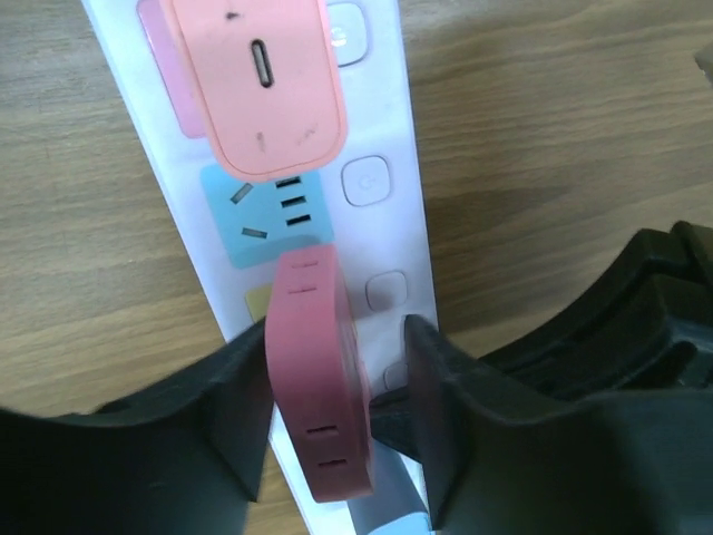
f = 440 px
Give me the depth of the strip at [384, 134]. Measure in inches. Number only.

5.2

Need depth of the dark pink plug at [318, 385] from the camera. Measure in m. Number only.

0.096

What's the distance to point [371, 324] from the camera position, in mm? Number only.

162

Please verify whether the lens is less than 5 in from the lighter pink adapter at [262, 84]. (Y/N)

Y

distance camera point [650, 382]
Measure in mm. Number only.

101

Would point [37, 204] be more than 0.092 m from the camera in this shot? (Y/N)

Y

